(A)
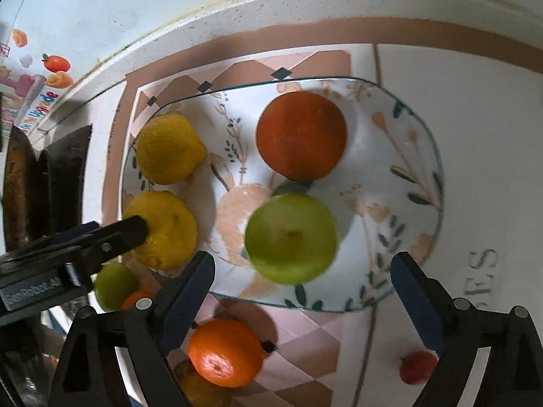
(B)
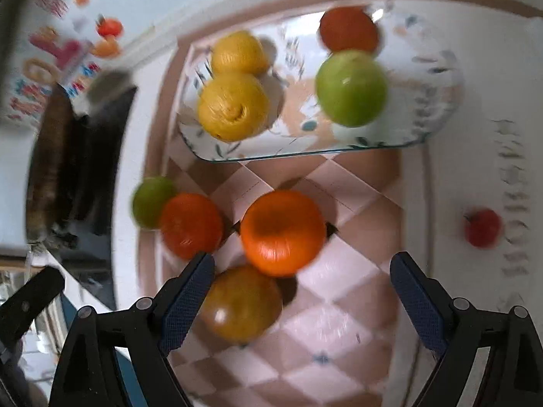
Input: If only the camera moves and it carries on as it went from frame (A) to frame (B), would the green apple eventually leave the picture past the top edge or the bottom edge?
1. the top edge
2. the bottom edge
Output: 1.
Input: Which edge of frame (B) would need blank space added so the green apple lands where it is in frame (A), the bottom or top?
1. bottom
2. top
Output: 2.
